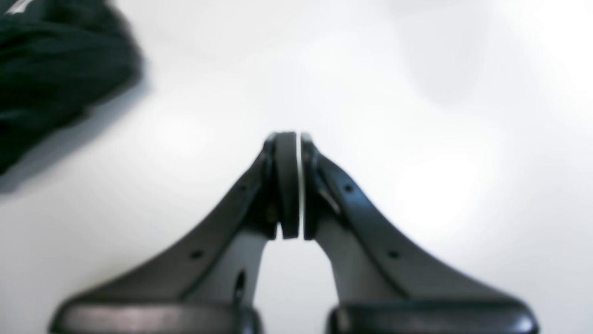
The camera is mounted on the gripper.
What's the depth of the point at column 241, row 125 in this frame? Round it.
24 centimetres
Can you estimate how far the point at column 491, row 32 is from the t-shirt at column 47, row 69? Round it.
52 centimetres
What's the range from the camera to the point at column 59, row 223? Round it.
19 centimetres
